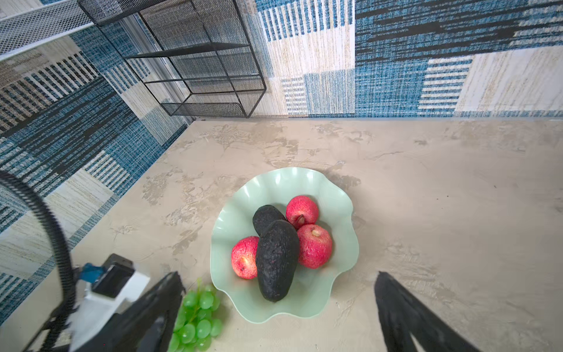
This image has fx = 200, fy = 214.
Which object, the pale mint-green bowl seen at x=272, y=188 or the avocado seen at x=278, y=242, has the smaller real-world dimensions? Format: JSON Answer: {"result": "avocado"}
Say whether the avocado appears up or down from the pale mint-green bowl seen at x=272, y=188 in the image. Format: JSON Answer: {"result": "down"}
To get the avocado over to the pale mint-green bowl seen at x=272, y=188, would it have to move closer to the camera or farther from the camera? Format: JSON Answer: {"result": "farther"}
